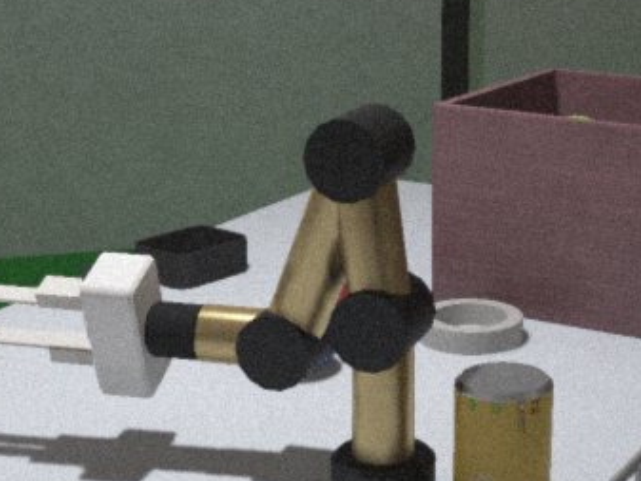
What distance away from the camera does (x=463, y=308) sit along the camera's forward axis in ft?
4.968

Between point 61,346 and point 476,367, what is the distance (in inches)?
13.95

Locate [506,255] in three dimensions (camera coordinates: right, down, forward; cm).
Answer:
(19.6, 1.6, 153.0)

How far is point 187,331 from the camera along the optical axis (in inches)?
46.19

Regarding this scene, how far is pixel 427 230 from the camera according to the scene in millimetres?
1879

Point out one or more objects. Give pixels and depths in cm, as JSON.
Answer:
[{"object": "can", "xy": [503, 445], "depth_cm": 104.5}]

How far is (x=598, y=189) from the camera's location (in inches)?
57.20

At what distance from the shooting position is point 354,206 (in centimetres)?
105.8

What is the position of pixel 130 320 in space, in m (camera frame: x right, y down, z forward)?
(-0.147, 0.062, 1.165)

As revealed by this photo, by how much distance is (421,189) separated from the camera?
209.9cm

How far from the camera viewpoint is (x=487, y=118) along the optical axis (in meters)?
1.505

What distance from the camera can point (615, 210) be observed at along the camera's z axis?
1448mm
